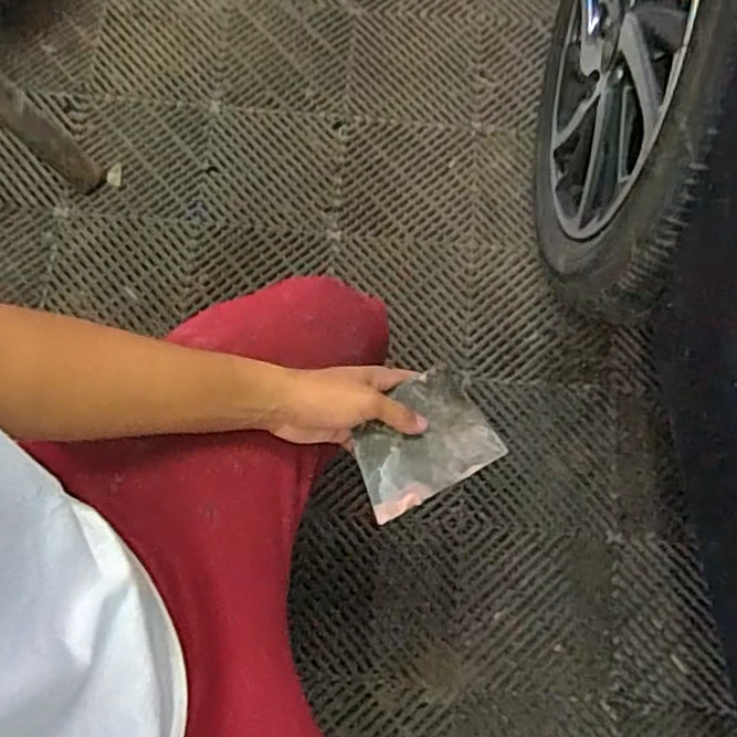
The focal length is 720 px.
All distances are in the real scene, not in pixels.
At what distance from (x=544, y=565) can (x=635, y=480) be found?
0.17 meters

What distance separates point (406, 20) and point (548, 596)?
2.975 ft

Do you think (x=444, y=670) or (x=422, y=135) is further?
(x=422, y=135)

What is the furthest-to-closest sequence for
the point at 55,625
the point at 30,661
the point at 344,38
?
the point at 344,38 → the point at 55,625 → the point at 30,661

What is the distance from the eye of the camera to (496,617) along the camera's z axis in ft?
2.98

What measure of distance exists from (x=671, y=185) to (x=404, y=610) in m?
0.58

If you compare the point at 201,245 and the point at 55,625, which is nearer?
the point at 55,625

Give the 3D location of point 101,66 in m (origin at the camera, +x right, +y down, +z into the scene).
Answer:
(-0.417, -0.469, 1.121)

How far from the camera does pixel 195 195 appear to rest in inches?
41.80

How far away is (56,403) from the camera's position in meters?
0.50

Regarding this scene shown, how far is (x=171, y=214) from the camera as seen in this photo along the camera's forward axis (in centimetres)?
104.7

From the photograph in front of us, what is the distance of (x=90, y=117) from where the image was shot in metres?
1.08

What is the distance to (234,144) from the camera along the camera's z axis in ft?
3.60

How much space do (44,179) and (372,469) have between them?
0.75m

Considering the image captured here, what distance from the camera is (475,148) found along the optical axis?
1118 mm

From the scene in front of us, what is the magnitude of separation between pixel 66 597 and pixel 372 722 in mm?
561

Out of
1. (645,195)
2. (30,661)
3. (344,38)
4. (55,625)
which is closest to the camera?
(30,661)

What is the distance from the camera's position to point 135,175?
106.4 centimetres

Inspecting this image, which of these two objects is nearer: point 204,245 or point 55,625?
point 55,625

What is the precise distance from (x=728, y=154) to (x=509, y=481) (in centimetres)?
49.9

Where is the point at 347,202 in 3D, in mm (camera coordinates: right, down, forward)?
(-32, -245, 1077)

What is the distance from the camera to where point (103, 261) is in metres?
1.02

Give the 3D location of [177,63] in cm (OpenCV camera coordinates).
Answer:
(-30.2, -47.9, 113.8)
